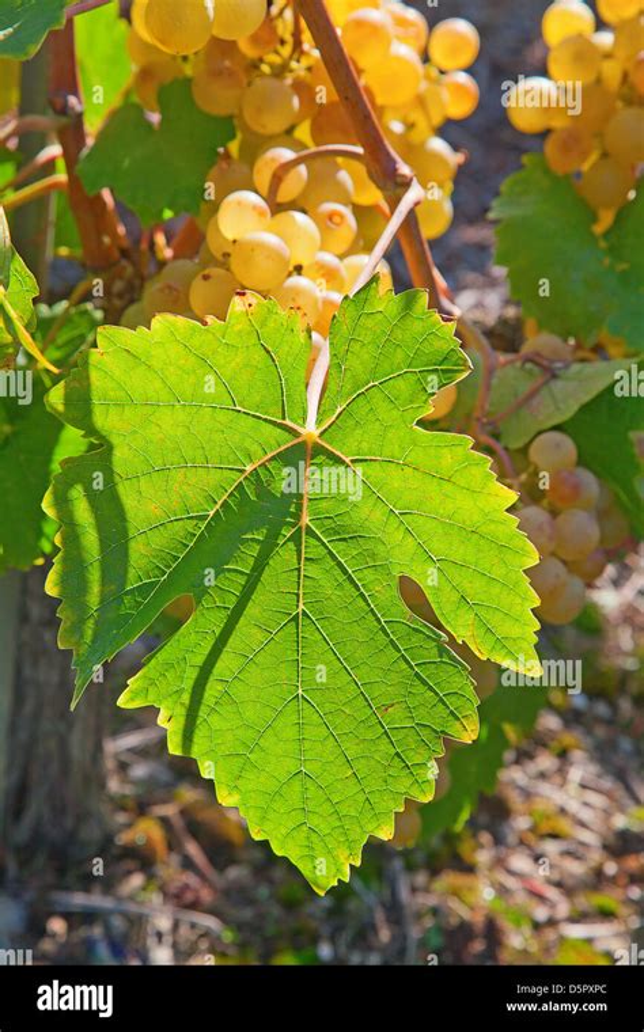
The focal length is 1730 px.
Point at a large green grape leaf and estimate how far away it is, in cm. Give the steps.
Position in the image: (291, 561)
Edge pixels: (213, 325), (381, 834)
Size in pixels = √((381 - 213)² + (834 - 325)²) = 536 px
Real size ≈ 13.1 cm
Distance = focal length · real size / size in pixels = 1730 · 13.1 / 536 = 42.3 cm
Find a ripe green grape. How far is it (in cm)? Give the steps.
Position in the image: (396, 76)
Edge pixels: (379, 103), (412, 50)
Size in pixels = √((412 - 379)² + (103 - 50)²) = 62 px
Real size ≈ 1.9 cm
Distance = focal length · real size / size in pixels = 1730 · 1.9 / 62 = 53.0 cm
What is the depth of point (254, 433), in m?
0.425
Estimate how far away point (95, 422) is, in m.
0.417
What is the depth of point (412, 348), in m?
0.421
